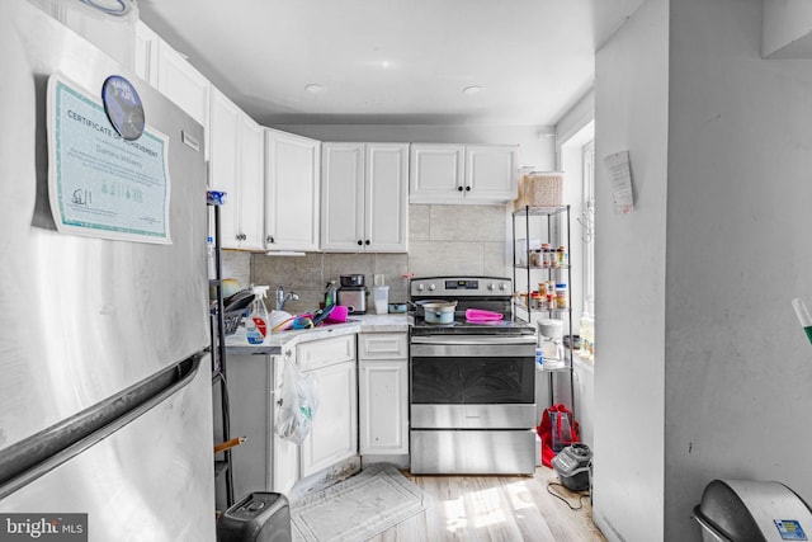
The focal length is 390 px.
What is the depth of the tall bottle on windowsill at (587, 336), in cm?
265.6
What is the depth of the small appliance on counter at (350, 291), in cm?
290.4
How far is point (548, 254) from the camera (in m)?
2.752
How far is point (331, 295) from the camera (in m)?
2.834
